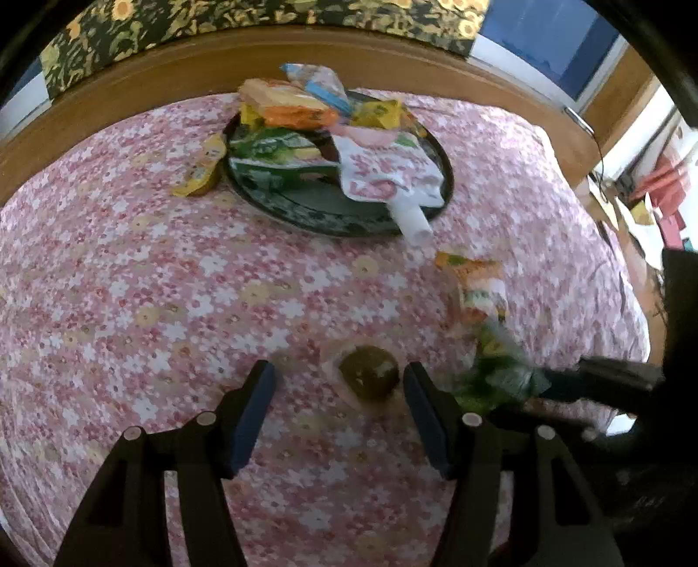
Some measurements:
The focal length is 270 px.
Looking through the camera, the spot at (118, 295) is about 0.114 m away.
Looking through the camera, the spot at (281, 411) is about 0.112 m away.
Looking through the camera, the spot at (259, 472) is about 0.098 m away.
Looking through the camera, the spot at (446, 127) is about 0.227 m away.
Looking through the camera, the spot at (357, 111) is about 0.173 m away.
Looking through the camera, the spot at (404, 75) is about 0.200 m away.
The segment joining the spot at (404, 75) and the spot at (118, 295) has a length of 0.312 m.
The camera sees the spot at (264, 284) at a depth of 0.134 m.
